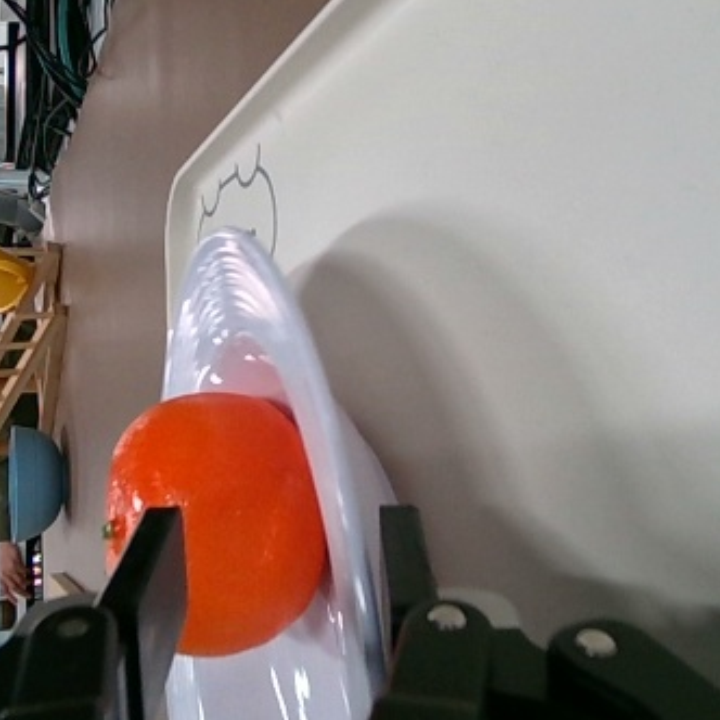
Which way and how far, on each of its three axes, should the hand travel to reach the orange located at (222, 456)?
1.6 cm left, 0.4 cm up and 3.8 cm forward, gripper frame.
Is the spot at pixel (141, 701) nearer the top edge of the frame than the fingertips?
No.
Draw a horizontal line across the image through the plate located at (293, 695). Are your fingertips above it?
Yes.
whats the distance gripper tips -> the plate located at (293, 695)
12.2 cm, roughly.
